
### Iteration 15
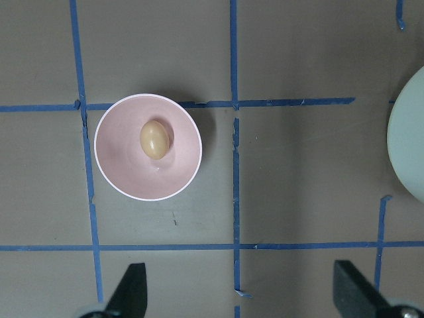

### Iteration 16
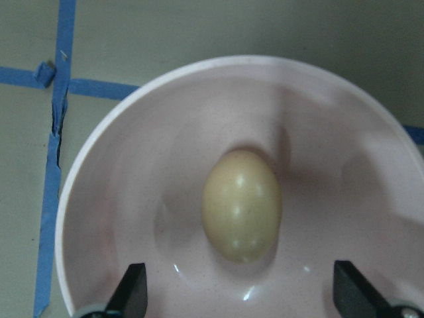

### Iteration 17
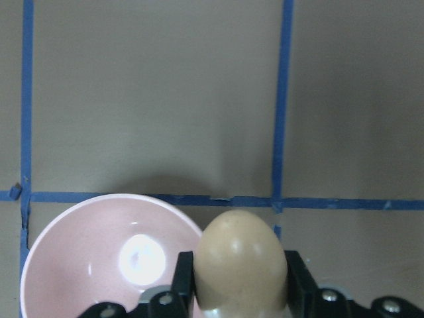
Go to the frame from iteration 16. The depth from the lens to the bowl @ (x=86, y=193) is 12.8 cm.
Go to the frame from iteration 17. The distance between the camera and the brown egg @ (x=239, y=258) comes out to 13.1 cm.
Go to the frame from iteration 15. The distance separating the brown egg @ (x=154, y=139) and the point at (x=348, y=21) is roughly 33.5 cm.
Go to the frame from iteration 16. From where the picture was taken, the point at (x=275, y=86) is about 12.9 cm away.
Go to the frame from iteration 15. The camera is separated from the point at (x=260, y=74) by 46.9 cm.
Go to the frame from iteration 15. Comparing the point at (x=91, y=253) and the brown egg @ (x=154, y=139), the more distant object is the point at (x=91, y=253).
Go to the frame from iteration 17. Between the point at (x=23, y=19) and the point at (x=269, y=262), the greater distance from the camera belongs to the point at (x=23, y=19).
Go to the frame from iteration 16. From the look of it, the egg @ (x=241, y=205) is 15.1 cm from the camera.
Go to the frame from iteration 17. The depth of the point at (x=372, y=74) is 29.8 cm.
